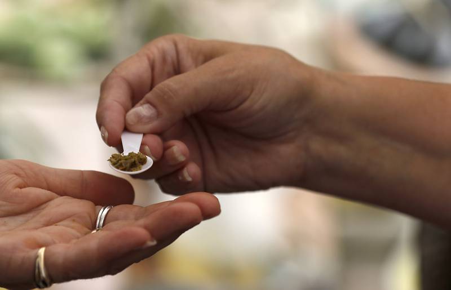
Of the two, the ring on finger located at 101,218 and the point at 377,101, the farther is the point at 377,101.
Of the two, the point at 37,198 and the point at 264,170, the farther is the point at 264,170.
Relative to the camera, the point at 116,239 sits at a depth of 36 cm.
A straight line from the point at 377,101 to the ring on finger located at 101,218 would be 23 cm long.
A string stretched from the point at 264,170 to the point at 116,239 would measure 20 cm.
